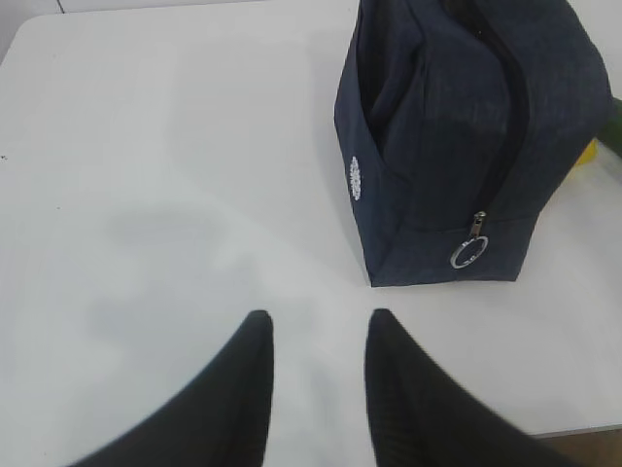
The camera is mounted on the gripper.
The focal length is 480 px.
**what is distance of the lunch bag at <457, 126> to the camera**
Its depth is about 26.7 centimeters.

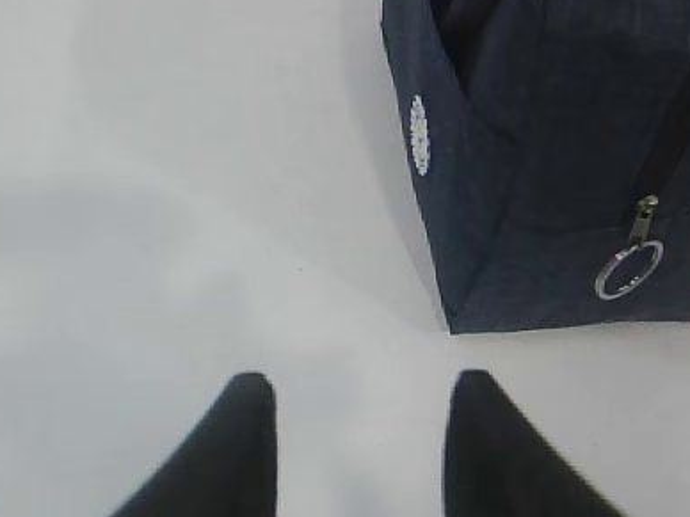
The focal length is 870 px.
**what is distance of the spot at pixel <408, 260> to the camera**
Its depth is about 39.8 centimeters.

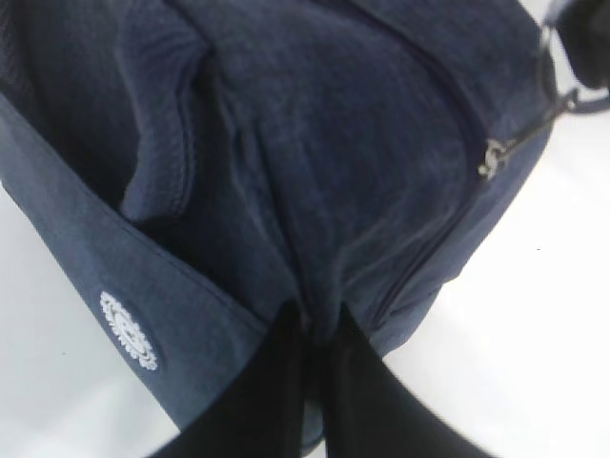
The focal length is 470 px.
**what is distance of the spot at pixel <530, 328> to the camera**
Its depth is about 22.2 centimeters.

